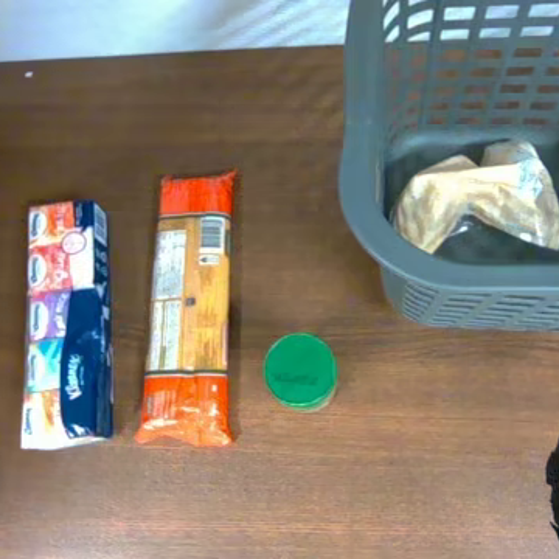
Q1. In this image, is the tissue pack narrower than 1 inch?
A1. No

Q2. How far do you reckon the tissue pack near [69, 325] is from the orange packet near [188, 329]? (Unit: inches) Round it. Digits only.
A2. 5

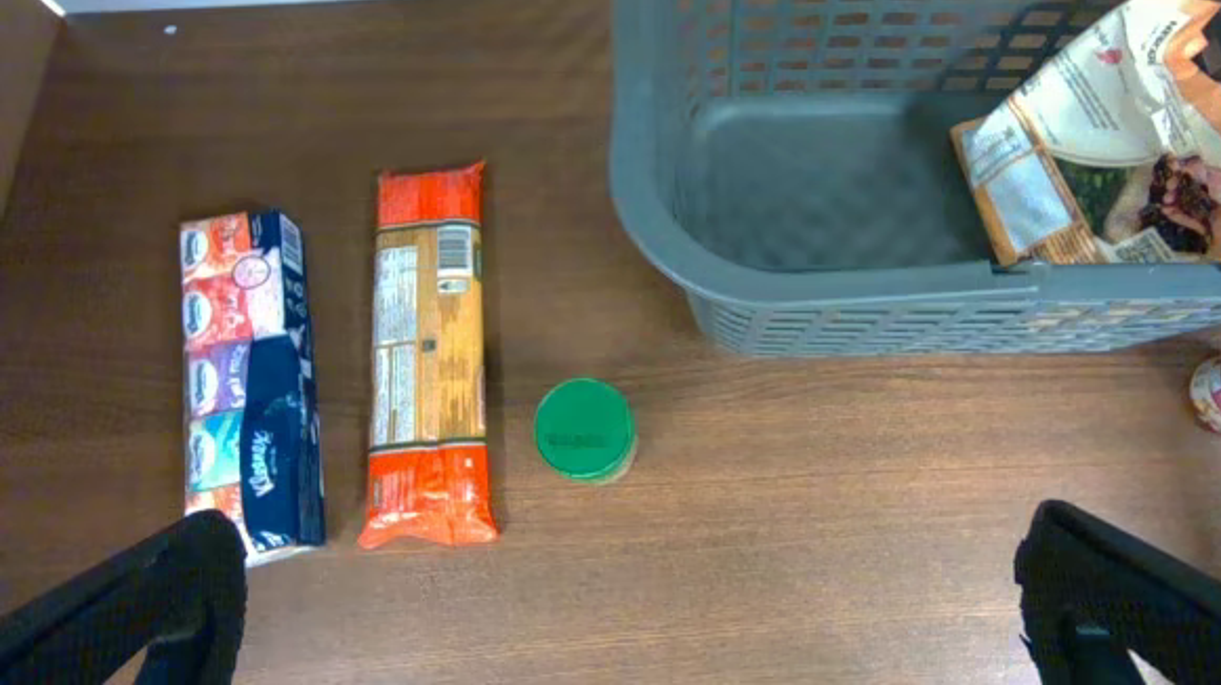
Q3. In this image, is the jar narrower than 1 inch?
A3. No

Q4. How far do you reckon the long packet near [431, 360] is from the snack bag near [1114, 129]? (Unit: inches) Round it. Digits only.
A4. 20

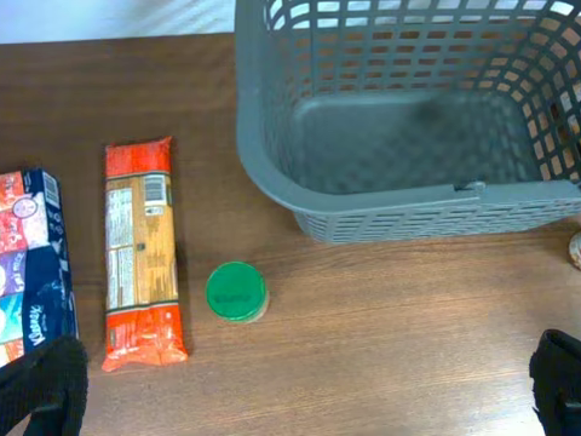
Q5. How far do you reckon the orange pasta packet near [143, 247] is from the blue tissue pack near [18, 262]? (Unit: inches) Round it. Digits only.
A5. 5

